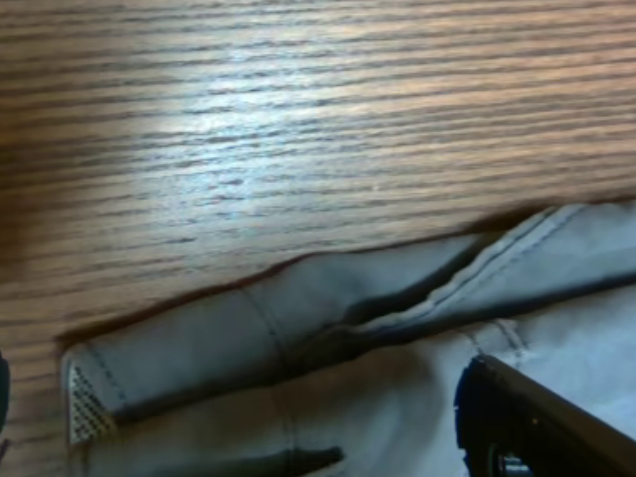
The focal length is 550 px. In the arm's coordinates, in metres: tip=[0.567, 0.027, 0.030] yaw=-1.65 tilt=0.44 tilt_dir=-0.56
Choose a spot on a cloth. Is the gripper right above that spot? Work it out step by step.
Cloth: pixel (281, 383)
Where the gripper would land: (204, 318)
Error right in the image: about 0.017 m
Error up in the image: about -0.014 m
Image right, in the arm's axes = (cos(yaw), sin(yaw)) = (cos(-1.65), sin(-1.65)) = (-0.079, -0.997)
Image up, in the arm's axes = (-sin(yaw), cos(yaw)) = (0.997, -0.079)
Move = error right * image right + error up * image up = 0.017 * (-0.079, -0.997) + (-0.014) * (0.997, -0.079) = (-0.015, -0.016) m
Target = tip + move = (0.567, 0.027) + (-0.015, -0.016) = (0.552, 0.011) m
Distance to move = sqrt((-0.015)^2 + (-0.016)^2) = 0.022 m
Lined up (within 0.02 m)? 0.022 >= 0.02, so no
